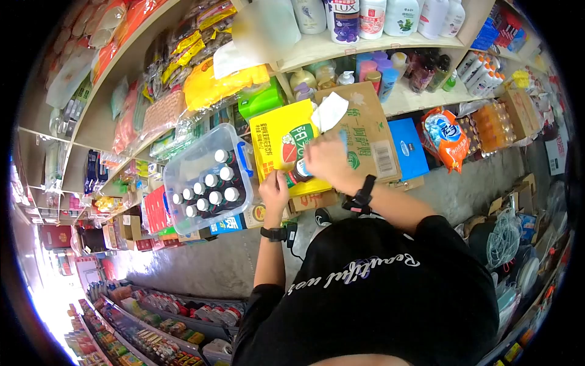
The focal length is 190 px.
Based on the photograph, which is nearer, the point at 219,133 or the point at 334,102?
the point at 334,102

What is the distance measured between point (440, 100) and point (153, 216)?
1.689 meters

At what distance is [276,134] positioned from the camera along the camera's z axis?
0.538m

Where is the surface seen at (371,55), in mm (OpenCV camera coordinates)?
(303, -499, 566)

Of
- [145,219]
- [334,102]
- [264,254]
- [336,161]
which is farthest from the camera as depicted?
[145,219]

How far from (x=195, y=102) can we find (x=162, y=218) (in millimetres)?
702

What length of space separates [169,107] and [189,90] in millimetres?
125

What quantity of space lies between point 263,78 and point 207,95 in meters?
0.180

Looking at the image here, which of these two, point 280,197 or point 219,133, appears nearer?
point 280,197

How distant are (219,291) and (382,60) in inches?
80.27

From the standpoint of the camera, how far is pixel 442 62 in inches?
19.24

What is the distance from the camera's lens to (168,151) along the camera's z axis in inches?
29.60

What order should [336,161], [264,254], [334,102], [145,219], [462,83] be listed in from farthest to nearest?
[145,219], [462,83], [334,102], [264,254], [336,161]

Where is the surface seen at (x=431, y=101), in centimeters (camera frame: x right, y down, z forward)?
(67.4, -40.3, 67.4)

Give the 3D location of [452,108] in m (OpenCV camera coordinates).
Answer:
(1.125, -0.531, 0.900)

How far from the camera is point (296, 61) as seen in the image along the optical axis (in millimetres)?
484

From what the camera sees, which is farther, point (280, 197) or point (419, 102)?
point (419, 102)

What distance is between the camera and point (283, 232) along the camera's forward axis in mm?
490

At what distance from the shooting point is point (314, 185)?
0.514m

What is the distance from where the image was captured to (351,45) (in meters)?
0.443

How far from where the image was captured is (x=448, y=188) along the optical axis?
1.153 m

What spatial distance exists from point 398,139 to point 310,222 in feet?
2.831

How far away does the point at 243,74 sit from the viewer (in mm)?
457
